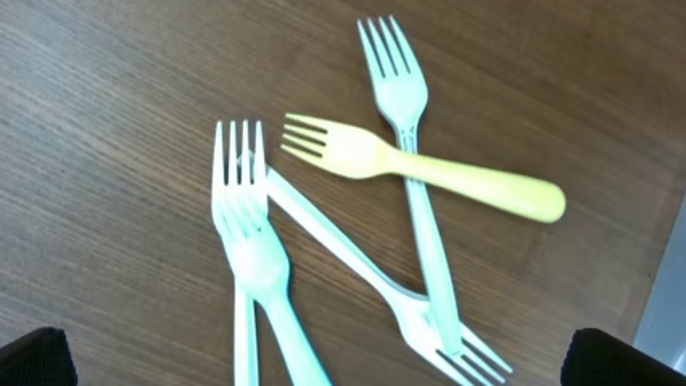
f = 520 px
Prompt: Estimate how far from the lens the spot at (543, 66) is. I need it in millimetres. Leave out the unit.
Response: 297

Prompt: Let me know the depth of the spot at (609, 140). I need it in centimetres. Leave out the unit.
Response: 30.5

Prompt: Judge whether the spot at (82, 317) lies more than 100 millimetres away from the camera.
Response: yes

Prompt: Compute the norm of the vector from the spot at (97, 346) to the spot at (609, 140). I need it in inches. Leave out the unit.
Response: 11.5

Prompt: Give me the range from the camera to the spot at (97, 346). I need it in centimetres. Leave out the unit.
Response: 23.8

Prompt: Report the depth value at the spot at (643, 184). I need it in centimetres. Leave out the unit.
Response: 30.8

